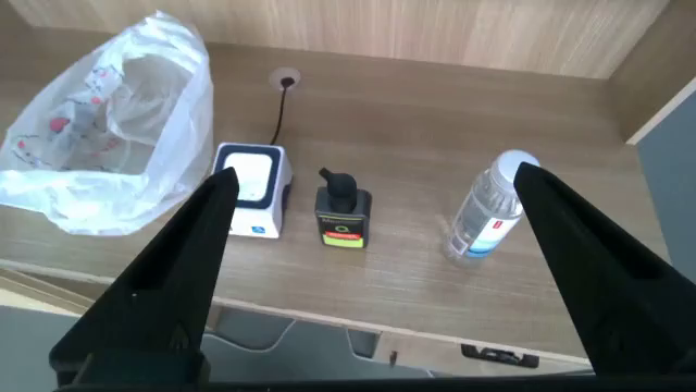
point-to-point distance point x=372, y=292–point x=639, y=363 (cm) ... 38.9
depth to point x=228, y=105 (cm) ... 59.8
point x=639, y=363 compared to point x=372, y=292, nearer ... point x=639, y=363
